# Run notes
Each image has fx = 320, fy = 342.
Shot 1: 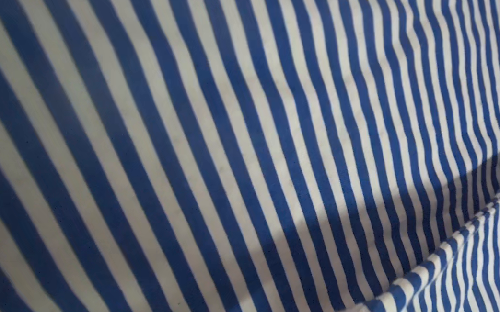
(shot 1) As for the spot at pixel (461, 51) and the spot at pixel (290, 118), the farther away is the spot at pixel (461, 51).
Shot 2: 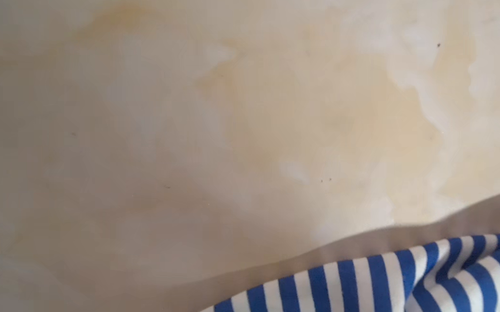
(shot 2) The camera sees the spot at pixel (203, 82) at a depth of 9.5 cm.
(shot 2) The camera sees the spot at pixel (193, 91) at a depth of 9.5 cm.
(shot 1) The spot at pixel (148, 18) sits 11.3 cm from the camera.
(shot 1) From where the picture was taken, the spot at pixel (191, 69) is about 11.6 cm away.
